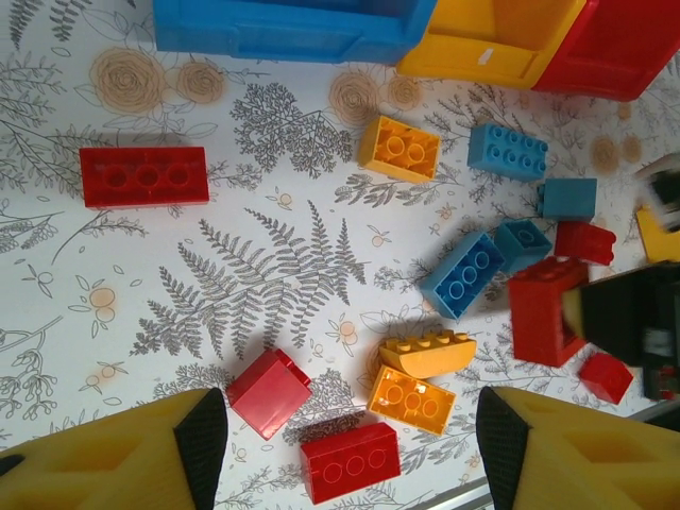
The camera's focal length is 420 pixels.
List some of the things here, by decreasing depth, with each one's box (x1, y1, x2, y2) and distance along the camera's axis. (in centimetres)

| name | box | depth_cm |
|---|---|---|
| red plastic bin | [533, 0, 680, 101] | 37.6 |
| blue toy brick | [538, 178, 597, 222] | 34.5 |
| yellow plastic bin | [397, 0, 585, 89] | 33.4 |
| blue toy brick | [494, 220, 552, 275] | 32.8 |
| blue toy brick | [468, 124, 548, 182] | 31.8 |
| blue toy brick | [420, 232, 505, 320] | 30.4 |
| yellow toy brick | [367, 366, 456, 436] | 29.4 |
| yellow toy brick | [379, 330, 476, 379] | 28.3 |
| yellow toy brick | [358, 116, 440, 183] | 28.3 |
| blue toy brick | [153, 0, 437, 65] | 23.4 |

